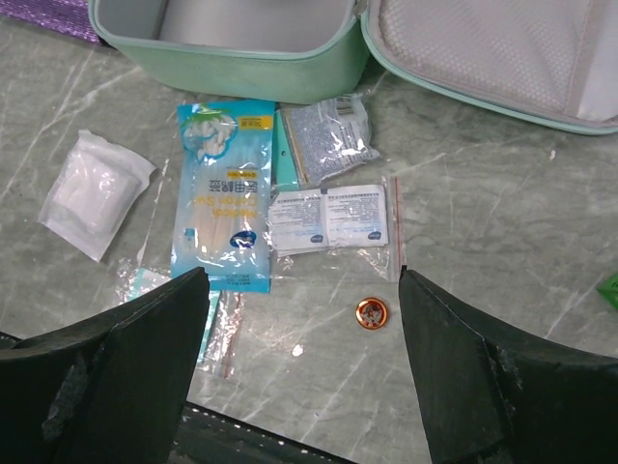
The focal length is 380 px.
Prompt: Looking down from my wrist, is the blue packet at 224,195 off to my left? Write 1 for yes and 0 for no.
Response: 1

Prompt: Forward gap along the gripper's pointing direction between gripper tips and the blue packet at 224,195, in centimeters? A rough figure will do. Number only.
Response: 16

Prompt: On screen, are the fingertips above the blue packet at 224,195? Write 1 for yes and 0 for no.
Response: 0

